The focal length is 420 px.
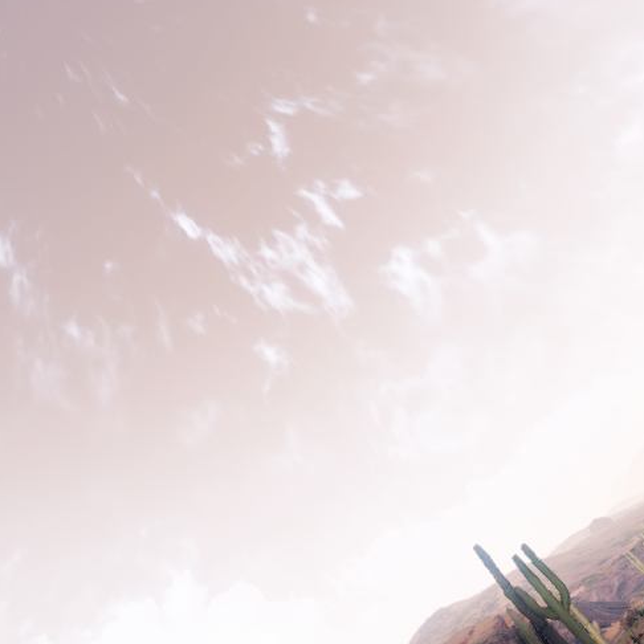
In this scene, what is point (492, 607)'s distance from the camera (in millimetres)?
66631

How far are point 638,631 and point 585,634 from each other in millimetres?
9036

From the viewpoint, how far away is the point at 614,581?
165 feet

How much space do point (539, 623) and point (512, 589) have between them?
35.4 inches

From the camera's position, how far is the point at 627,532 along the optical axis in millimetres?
66816

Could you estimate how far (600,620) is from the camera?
28988 mm

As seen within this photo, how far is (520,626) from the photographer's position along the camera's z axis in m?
9.21

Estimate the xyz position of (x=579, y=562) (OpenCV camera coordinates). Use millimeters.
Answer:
(42752, 39477, 65153)

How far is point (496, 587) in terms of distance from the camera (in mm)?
73672

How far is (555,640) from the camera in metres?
9.34

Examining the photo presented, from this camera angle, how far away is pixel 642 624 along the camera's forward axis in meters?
15.4

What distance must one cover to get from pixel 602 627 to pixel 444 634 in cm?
5260

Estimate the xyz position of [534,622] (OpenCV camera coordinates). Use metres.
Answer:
(5.27, 7.32, 9.78)

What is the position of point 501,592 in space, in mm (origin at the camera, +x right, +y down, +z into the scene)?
(31433, 46551, 69387)

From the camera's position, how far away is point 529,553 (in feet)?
33.8
